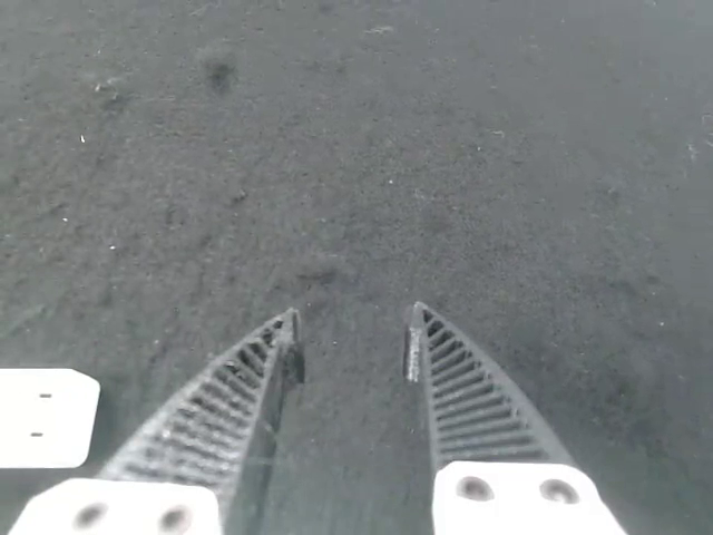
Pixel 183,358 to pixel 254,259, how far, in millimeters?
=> Straight-line distance, pixel 183,358 to pixel 254,259: 47 millimeters.
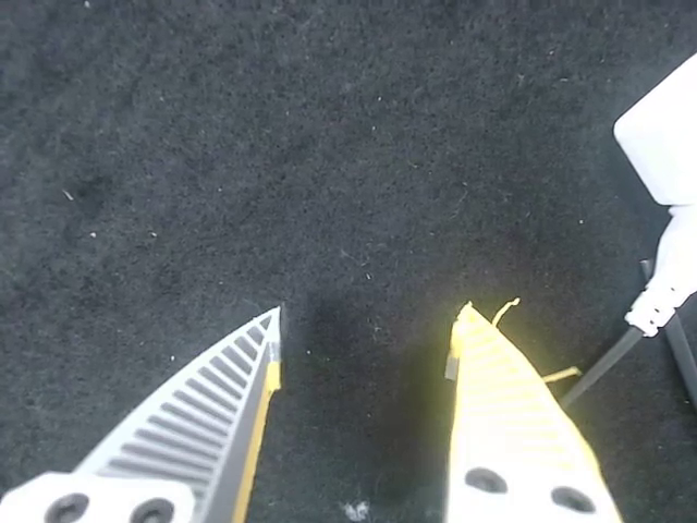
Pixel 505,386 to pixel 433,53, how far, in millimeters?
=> Straight-line distance, pixel 505,386 to pixel 433,53: 90 millimeters.
